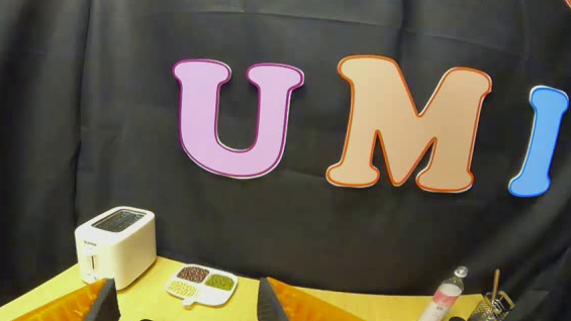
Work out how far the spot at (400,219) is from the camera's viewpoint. 708 mm
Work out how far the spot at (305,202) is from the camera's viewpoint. 725 mm
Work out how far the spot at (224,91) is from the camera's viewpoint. 691 mm
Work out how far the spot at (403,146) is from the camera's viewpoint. 658 mm
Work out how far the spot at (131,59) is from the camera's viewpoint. 720 mm
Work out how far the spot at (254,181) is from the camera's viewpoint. 725 mm
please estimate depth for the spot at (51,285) 521 mm
